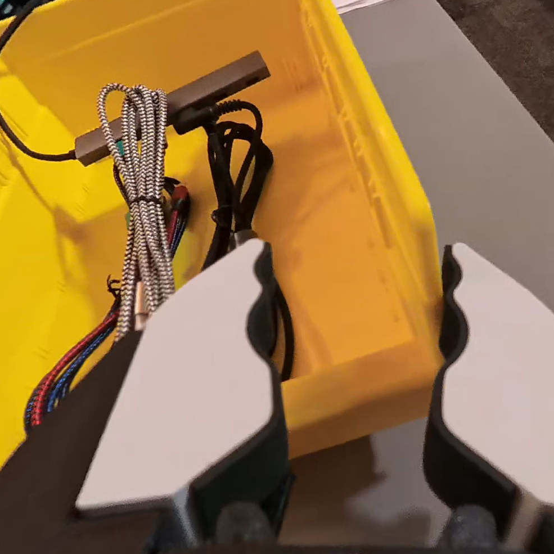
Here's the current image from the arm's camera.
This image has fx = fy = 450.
Q: Is pixel <543, 80> farther from the camera than pixel <443, 167>?
A: Yes.
Q: By what amount is pixel <525, 196> deeper than pixel <552, 452> in m?
A: Roughly 0.145 metres.
Q: Pixel <370, 288> and the grey hub at <223, 82>: which of them is farther from the lens?
A: Farther: the grey hub at <223, 82>
Q: distance from camera to pixel <518, 216> in m?
A: 0.204 metres or so.
Q: Report the depth value at pixel <469, 445>. [m]
A: 0.066 metres.
